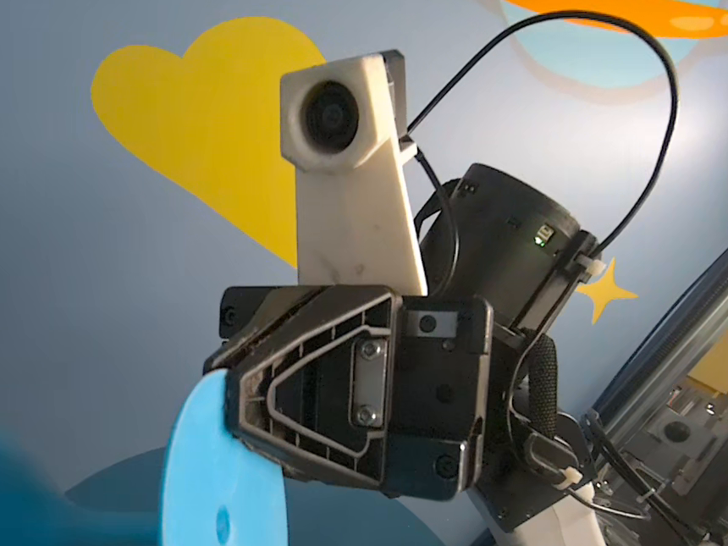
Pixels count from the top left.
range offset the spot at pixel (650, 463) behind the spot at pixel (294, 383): 547 millimeters.
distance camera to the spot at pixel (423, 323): 214 millimeters.
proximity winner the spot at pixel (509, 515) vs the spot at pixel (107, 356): The spot at pixel (509, 515).
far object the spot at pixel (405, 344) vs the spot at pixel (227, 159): The spot at pixel (227, 159).
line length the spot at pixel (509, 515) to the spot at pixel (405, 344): 169 millimeters.
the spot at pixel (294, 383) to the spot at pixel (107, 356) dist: 475 millimeters.
